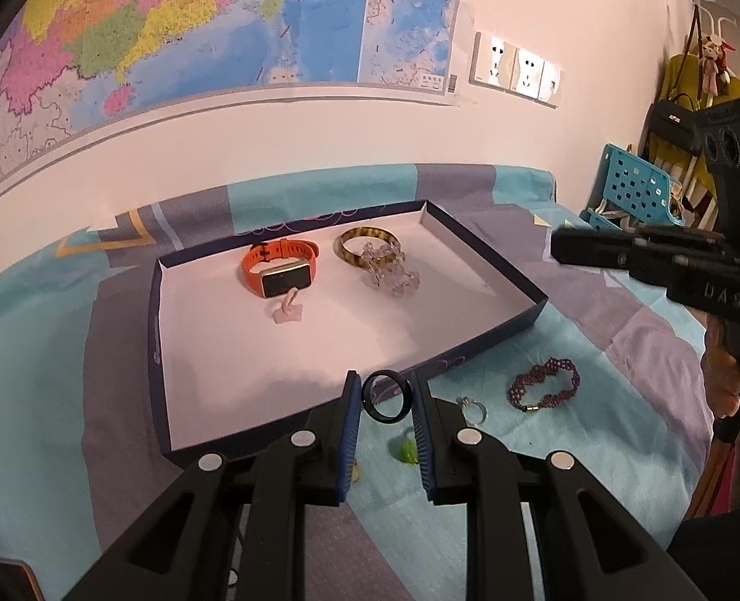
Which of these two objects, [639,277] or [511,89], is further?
[511,89]

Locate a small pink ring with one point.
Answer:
(285,307)

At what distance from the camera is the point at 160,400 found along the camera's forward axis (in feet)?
0.47

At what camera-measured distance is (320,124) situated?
0.32 metres

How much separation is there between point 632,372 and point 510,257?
190mm

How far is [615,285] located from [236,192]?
1.609ft

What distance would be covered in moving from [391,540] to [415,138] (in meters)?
0.44

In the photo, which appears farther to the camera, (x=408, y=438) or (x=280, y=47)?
(x=280, y=47)

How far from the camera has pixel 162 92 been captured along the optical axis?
208 mm

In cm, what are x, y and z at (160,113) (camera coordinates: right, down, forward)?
(-22.3, -19.4, 22.3)

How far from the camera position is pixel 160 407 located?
14.1 cm

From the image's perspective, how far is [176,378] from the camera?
0.18 meters

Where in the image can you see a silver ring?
[473,411]

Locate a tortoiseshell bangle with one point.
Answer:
(365,243)

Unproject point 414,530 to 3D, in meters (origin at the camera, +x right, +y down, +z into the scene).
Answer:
(0.022, 0.123, 0.131)

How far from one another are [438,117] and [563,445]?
42.4 cm

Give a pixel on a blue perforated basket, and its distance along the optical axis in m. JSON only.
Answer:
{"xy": [631, 192], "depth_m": 0.589}

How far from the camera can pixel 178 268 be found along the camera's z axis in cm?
24.4

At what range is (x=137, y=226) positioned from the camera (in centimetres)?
26.7

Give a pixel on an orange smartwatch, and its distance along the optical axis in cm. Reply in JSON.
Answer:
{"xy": [280, 268], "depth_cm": 23.8}

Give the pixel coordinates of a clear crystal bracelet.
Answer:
(390, 273)

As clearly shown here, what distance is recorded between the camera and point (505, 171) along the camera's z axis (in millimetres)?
484

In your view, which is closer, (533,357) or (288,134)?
(533,357)
